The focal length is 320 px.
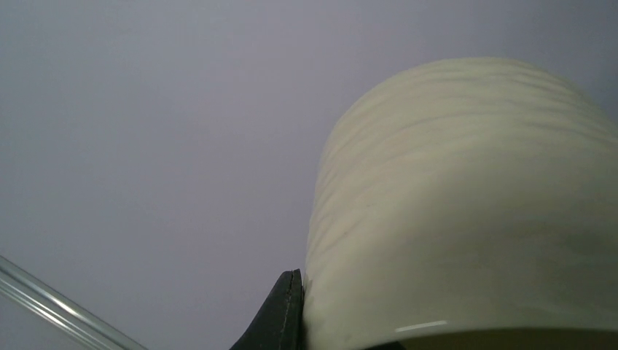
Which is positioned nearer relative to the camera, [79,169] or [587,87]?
[587,87]

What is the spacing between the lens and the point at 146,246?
18.15 inches

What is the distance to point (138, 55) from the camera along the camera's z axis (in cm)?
38.4

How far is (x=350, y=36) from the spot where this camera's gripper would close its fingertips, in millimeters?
322

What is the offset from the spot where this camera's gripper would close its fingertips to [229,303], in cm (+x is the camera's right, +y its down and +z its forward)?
(-12.6, 16.3, 38.5)

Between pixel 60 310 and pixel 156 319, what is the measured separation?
0.152m

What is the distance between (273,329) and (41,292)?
622mm

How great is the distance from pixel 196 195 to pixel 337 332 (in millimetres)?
405

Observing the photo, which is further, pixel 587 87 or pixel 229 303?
pixel 229 303

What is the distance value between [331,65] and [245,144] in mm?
144

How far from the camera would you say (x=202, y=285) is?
1.552 feet

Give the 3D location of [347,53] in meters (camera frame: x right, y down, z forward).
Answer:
(0.043, -0.137, 0.358)

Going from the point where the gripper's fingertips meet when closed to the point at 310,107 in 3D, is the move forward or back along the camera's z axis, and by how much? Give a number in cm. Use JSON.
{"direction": "forward", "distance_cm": 28.4}

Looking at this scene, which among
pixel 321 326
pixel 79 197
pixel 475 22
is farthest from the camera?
pixel 79 197

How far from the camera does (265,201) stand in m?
0.422

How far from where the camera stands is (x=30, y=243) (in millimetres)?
480

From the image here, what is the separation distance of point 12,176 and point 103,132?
16.7cm

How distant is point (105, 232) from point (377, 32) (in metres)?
0.464

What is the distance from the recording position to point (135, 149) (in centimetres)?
42.0

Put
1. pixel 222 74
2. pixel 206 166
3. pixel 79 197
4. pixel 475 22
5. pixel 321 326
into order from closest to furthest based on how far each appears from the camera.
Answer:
pixel 321 326 → pixel 475 22 → pixel 222 74 → pixel 206 166 → pixel 79 197

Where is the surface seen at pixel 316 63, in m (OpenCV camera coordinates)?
(0.007, -0.127, 0.364)

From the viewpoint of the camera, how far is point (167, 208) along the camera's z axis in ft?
1.446

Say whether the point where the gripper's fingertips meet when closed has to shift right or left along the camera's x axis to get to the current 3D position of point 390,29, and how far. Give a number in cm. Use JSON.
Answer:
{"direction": "right", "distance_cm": 8.6}

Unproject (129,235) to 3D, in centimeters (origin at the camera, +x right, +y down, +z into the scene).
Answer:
(-26.5, 8.9, 45.9)

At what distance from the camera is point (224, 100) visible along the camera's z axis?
389 millimetres

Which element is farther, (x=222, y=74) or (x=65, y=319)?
(x=65, y=319)

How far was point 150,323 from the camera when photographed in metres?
0.504
